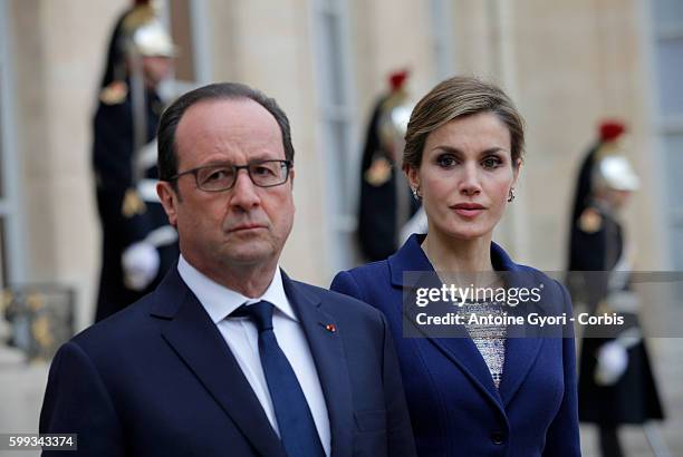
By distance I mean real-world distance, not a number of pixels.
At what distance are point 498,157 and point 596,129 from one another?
24.5 meters

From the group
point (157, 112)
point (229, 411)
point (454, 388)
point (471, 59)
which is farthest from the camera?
point (471, 59)

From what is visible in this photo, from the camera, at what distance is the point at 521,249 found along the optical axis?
3059 cm

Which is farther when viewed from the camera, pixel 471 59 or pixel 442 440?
pixel 471 59

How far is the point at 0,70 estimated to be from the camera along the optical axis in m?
15.9

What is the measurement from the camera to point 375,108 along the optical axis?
70.8 ft

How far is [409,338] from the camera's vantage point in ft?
20.4

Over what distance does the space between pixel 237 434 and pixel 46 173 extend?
1098 centimetres

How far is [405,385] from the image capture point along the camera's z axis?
6.09 meters

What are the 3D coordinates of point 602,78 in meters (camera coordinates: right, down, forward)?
(2.77, -1.59, 30.98)

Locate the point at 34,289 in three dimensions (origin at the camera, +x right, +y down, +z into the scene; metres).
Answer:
(-1.61, 0.32, 15.32)

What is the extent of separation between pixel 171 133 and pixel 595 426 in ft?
43.5

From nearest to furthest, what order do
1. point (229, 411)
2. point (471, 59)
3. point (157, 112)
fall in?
point (229, 411) < point (157, 112) < point (471, 59)

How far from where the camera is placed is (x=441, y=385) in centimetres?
611

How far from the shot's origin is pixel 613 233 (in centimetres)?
1903

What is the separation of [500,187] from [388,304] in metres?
0.35

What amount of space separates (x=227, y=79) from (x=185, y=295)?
15.4m

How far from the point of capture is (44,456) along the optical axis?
506 cm

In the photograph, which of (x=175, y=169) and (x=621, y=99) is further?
(x=621, y=99)

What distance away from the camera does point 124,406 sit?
5152 mm

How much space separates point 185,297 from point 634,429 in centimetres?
1688

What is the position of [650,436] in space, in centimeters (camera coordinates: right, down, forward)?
(197, 133, 1861)
